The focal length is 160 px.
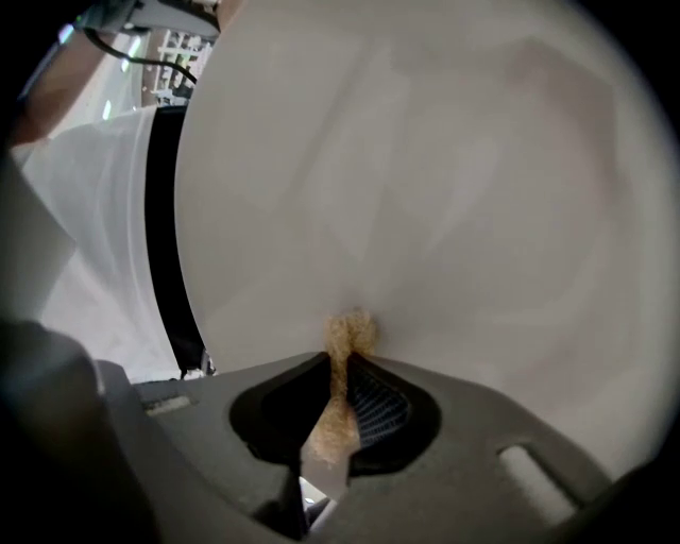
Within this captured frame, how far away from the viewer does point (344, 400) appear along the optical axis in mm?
94

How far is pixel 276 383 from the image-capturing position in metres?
0.06

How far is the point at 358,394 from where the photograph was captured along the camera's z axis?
85mm

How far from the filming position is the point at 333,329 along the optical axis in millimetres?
110

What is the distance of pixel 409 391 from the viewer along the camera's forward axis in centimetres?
5.6

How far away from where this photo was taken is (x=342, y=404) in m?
0.09

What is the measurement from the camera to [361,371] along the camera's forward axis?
83 mm
